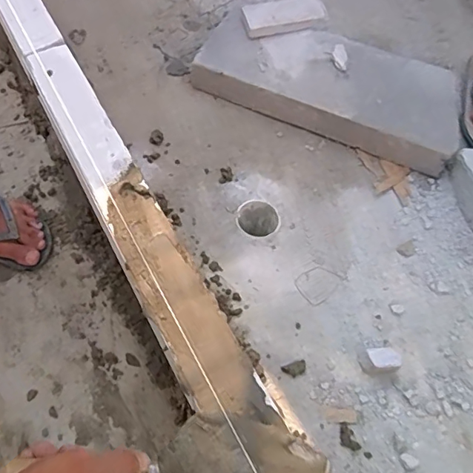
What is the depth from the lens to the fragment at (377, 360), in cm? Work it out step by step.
Edges: (359, 363), (402, 357)
Physical size across the view ≈ 6.5 cm
Apparent size = √((402 - 359)² + (363 - 357)²) = 43 px
Focal length ≈ 500 px
Distance = focal length · physical size / apparent size = 500 · 6.5 / 43 = 75.6 cm
